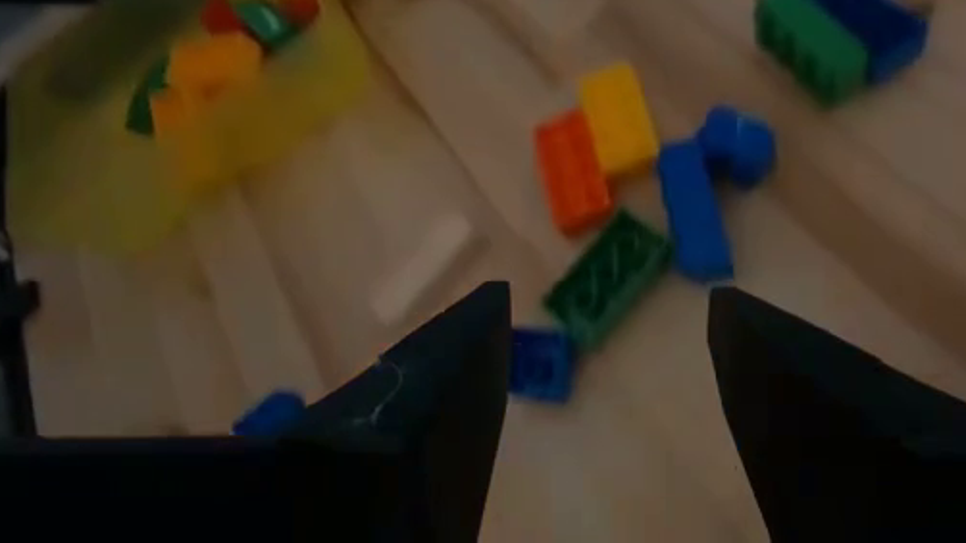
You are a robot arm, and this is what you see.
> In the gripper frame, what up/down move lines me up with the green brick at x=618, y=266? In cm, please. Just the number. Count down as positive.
8.0
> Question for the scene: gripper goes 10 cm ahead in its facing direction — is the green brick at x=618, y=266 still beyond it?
Yes.
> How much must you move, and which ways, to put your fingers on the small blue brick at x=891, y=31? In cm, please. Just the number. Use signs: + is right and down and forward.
[14.9, -2.6, 21.2]
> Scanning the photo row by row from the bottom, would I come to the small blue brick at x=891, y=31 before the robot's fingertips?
No.
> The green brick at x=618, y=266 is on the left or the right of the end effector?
right
